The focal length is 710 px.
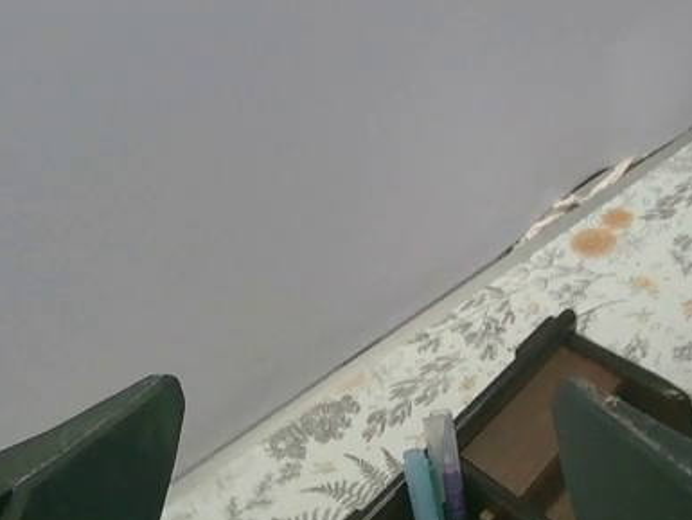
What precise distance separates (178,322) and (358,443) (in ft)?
0.535

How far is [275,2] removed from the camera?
0.459 meters

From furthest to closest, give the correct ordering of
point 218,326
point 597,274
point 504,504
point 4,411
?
point 597,274, point 218,326, point 4,411, point 504,504

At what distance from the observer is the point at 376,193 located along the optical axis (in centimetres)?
57.5

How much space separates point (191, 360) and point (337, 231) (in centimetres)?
15.2

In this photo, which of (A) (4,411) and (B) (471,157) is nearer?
(A) (4,411)

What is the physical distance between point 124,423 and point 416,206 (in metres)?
0.502

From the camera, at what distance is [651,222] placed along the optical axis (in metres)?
0.640

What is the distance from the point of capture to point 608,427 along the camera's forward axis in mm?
115

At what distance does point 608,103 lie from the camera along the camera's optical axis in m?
0.686

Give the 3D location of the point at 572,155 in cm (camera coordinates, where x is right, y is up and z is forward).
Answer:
(22.2, 10.2, 69.0)

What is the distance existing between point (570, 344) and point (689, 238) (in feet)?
0.968

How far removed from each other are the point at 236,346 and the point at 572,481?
0.446 meters

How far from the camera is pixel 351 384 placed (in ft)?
1.906

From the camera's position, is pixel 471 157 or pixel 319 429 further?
pixel 471 157

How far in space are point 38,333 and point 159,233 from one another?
0.102 m

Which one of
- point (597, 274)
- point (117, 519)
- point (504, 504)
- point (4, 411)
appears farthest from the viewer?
point (597, 274)

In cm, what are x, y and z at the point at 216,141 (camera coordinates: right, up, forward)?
(-8.6, 7.8, 47.9)

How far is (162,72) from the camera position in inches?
17.28

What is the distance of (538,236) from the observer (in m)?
0.672

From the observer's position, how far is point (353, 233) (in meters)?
0.580

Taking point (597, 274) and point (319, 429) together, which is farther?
point (597, 274)

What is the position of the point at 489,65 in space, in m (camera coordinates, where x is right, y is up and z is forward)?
(0.118, 0.158, 0.584)
